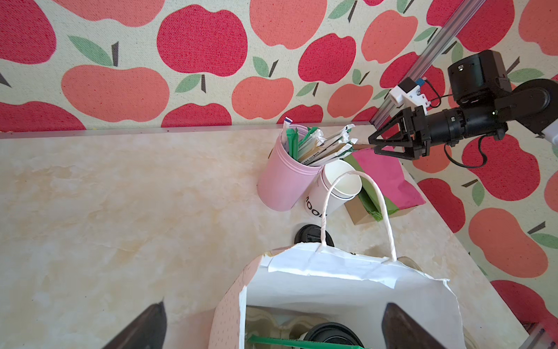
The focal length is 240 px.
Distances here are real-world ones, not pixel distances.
direct distance the point at 67,306–the point at 272,32: 59.5 cm
more remote of the point at 379,183 and the point at 471,110: the point at 379,183
deeper object, the point at 107,228 vs the point at 272,32: the point at 272,32
